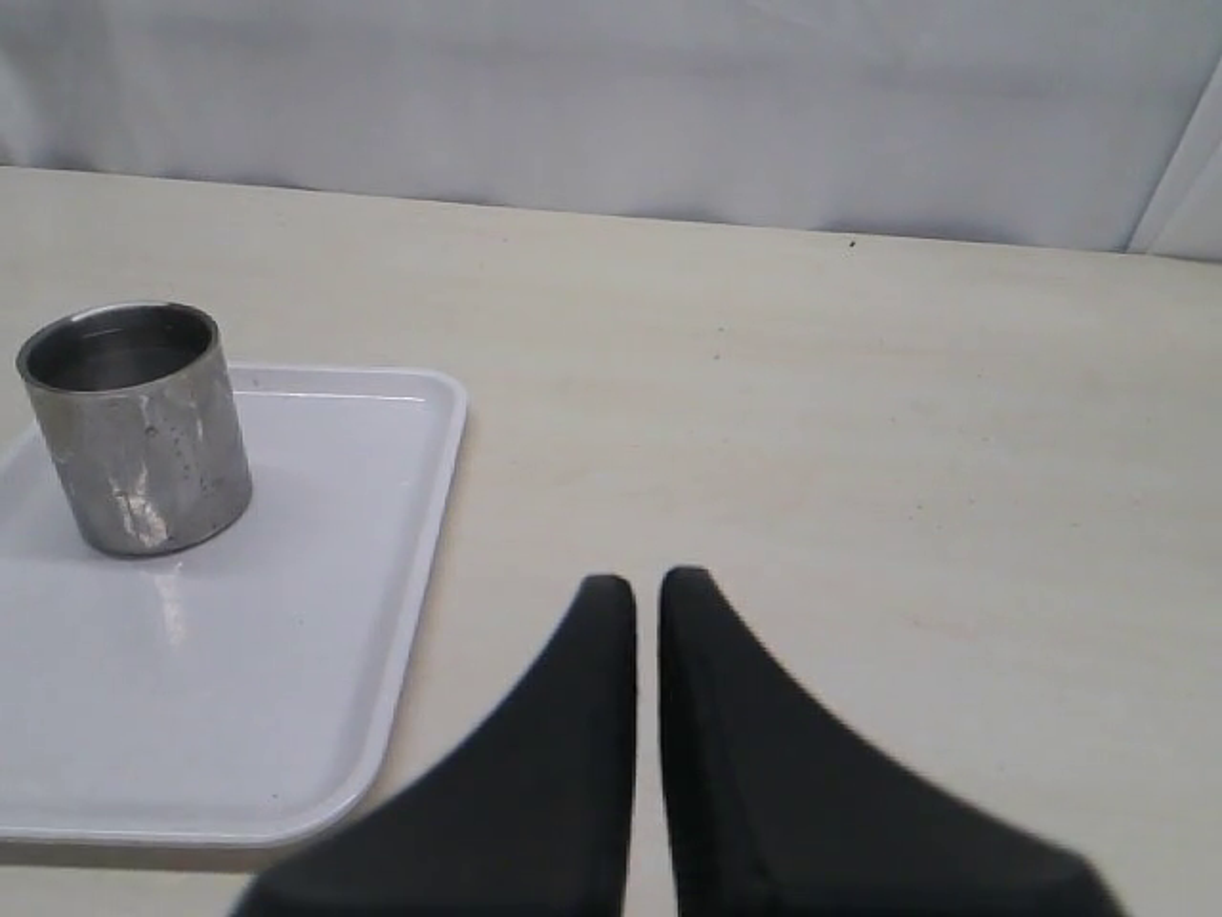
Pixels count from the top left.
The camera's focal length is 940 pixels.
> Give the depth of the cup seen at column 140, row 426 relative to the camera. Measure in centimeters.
36.0 cm
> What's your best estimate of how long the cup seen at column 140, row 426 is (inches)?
4.2 in
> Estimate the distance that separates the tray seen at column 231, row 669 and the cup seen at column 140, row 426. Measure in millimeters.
98 mm
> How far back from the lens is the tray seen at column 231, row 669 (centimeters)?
34.3 cm
